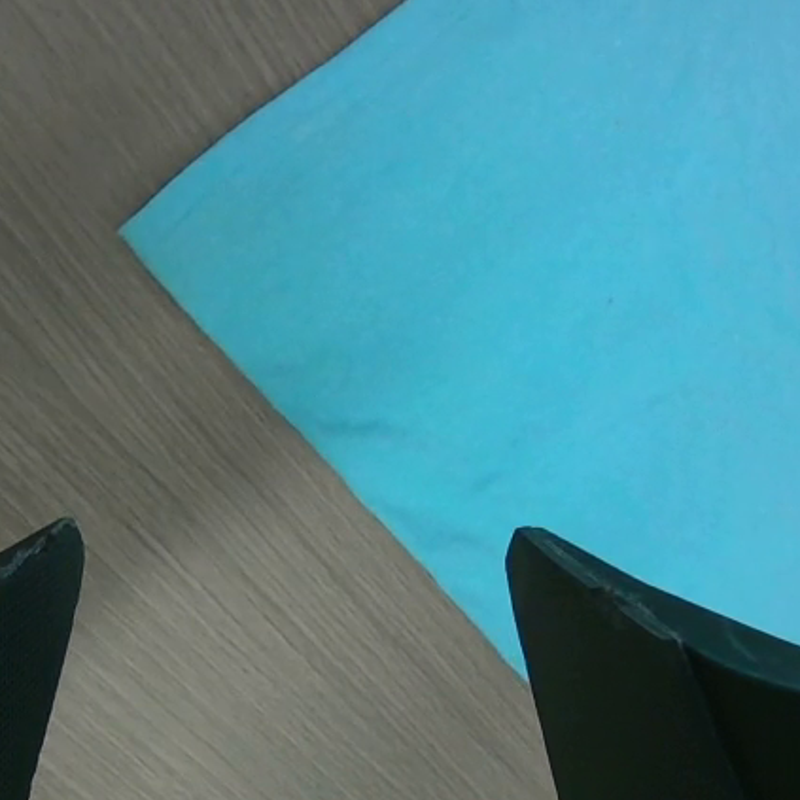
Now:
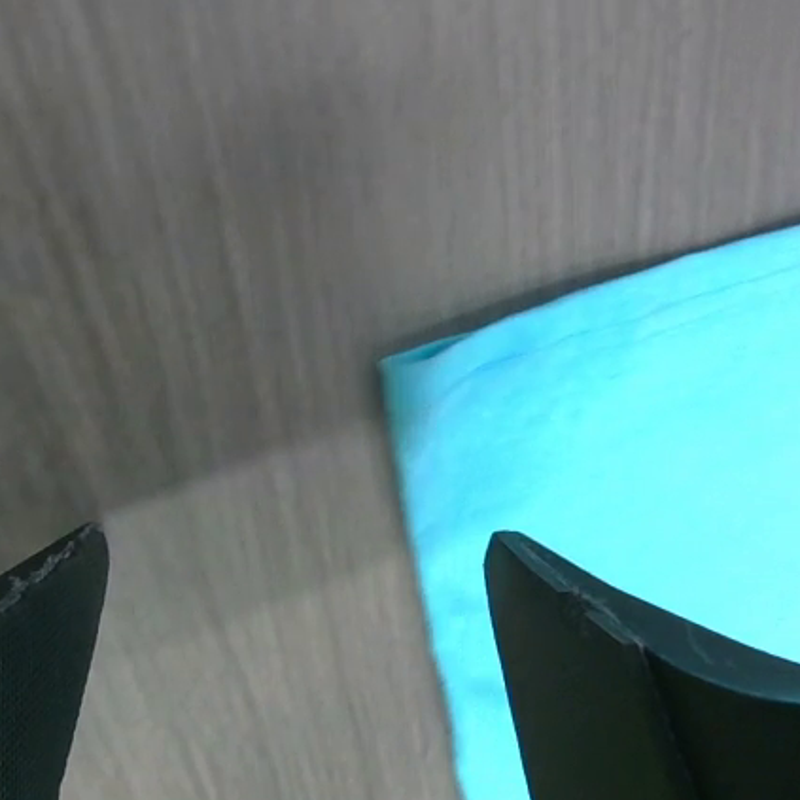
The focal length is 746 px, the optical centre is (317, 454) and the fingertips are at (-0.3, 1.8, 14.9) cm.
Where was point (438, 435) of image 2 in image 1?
[184, 262]
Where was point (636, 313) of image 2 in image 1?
[286, 126]
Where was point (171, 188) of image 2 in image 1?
out of view
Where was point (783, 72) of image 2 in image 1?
out of view
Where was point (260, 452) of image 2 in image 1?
[75, 318]
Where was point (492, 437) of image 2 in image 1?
[231, 250]
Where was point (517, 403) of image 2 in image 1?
[235, 220]
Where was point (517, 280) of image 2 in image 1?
[188, 144]
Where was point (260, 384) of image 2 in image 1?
[53, 277]
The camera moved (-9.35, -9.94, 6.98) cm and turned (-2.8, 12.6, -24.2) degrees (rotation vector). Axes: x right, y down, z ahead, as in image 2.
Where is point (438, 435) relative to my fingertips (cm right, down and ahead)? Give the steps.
In image 1: (184, 262)
Lens distortion: small
Without the rotation = (184, 262) rotated by (2.8, -12.6, 24.2) degrees = (114, 136)
Disparity in x = 114 - 438 = -324 px
Pixels from centre = 114 - 317 = -203 px
Depth = (focal length * move right - pixels from centre * move ahead) / disparity = (746 * (-9.35) - (-203) * 6.98) / (-324) = (-6975.1 - (-1416.94)) / (-324) = -5558.16 / (-324) = 17.2 cm
Right of the camera = (x - centre x) * depth / focal length = (438 - 317) * 17.2 / 746 = 2.8 cm
Down from the camera = (y - centre y) * depth / focal length = (435 - 454) * 17.2 / 746 = -0.4 cm
From the fingertips = (right, down, depth) - fingertips = (2.8, -0.4, 17.2) - (-0.3, 1.8, 14.9) = (3.1, -2.2, 2.3) cm
Would closing now pinch that exact spot? no
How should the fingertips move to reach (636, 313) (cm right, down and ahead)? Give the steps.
In image 1: (286, 126)
Lens distortion: small
Without the rotation = (286, 126) rotated by (2.8, -12.6, 24.2) degrees = (273, 60)
Disparity in x = 273 - 636 = -363 px
Pixels from centre = 273 - 317 = -44 px
Depth = (focal length * move right - pixels from centre * move ahead) / disparity = (746 * (-9.35) - (-44) * 6.98) / (-363) = (-6975.1 - (-307.12)) / (-363) = -6667.98 / (-363) = 18.4 cm
Right of the camera = (x - centre x) * depth / focal length = (636 - 317) * 18.4 / 746 = 7.9 cm
Down from the camera = (y - centre y) * depth / focal length = (313 - 454) * 18.4 / 746 = -3.5 cm
From the fingertips = (right, down, depth) - fingertips = (7.9, -3.5, 18.4) - (-0.3, 1.8, 14.9) = (8.2, -5.3, 3.5) cm
Would closing now pinch that exact spot? no
